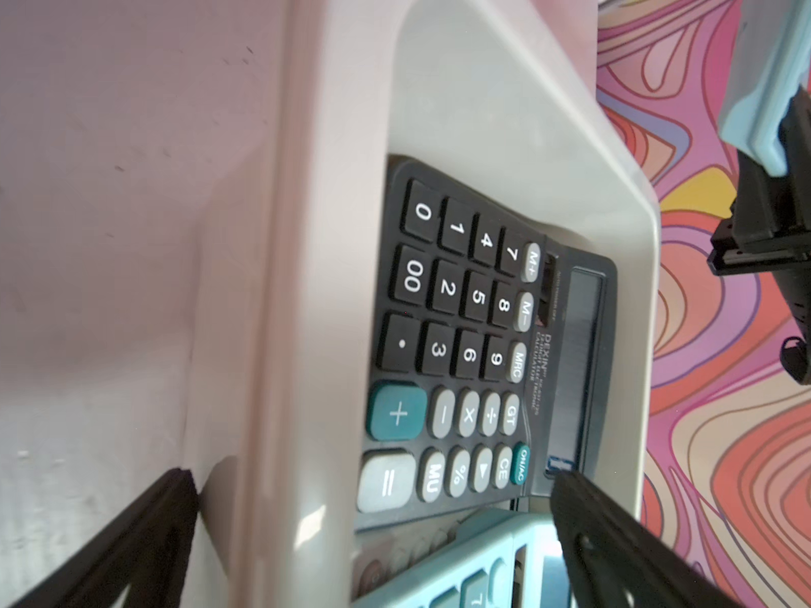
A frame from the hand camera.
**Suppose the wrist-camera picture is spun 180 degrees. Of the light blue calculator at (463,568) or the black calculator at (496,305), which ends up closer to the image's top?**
the light blue calculator

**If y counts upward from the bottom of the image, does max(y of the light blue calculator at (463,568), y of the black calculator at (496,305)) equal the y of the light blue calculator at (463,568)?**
no

